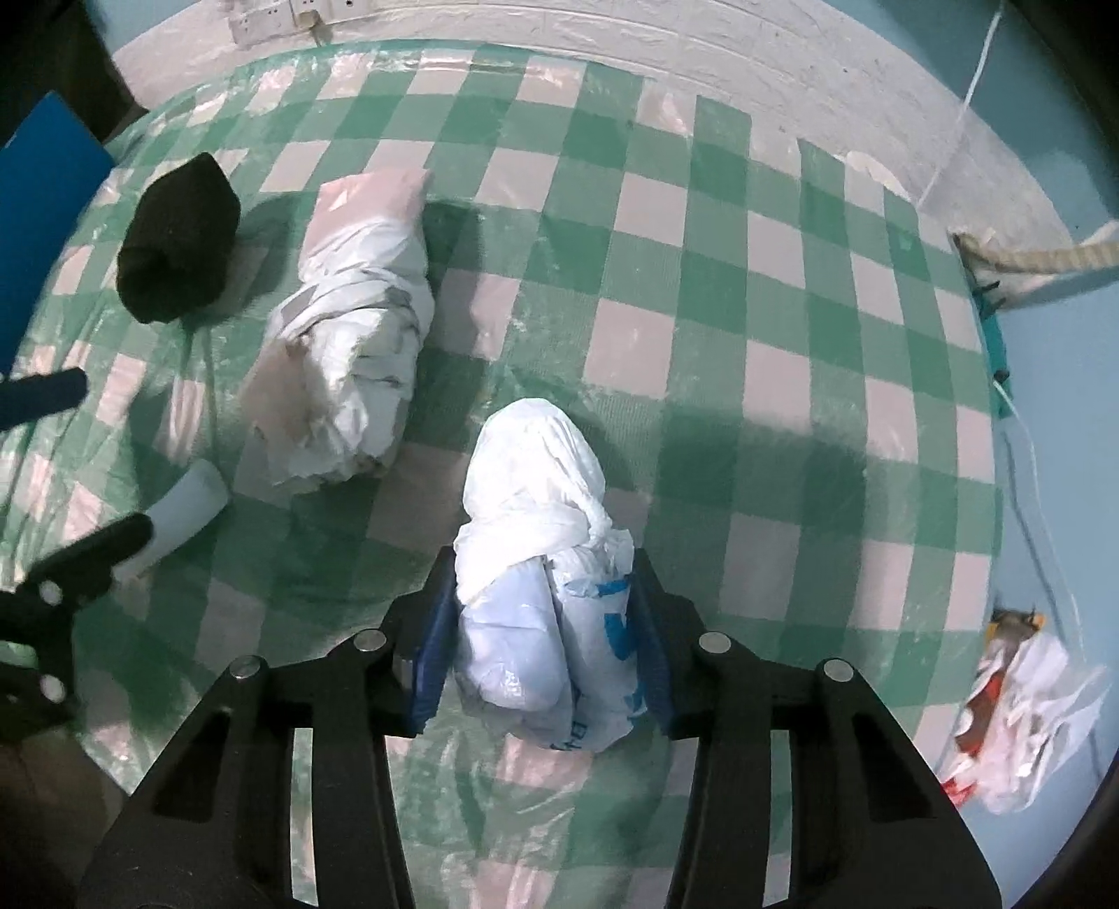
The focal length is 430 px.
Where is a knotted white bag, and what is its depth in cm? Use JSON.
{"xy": [539, 560], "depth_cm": 9.2}
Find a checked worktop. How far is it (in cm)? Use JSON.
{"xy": [770, 350], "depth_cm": 15.2}
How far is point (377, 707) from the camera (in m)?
0.062
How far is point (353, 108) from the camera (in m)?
0.161
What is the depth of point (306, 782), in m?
0.105
